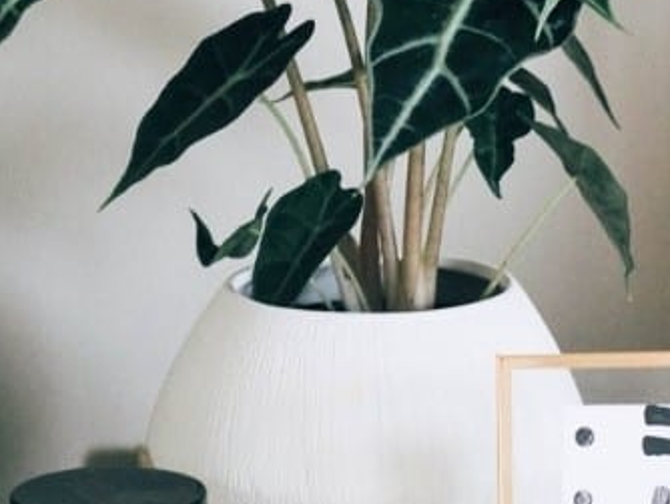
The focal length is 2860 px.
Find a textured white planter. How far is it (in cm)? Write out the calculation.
Position in the image: (360, 452)
Opposite edges: (151, 452), (556, 452)
Span in the image = 556 - 151 = 405 px
True span: about 16.9 cm
Distance = focal length * true span / span in the image = 2860 * 16.9 / 405 = 119.3 cm
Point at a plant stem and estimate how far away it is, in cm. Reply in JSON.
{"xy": [295, 81], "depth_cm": 123.2}
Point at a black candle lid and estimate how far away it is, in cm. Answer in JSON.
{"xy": [109, 502], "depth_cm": 113.7}
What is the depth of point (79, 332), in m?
1.453
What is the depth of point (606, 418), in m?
1.151
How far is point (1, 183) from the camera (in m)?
1.444
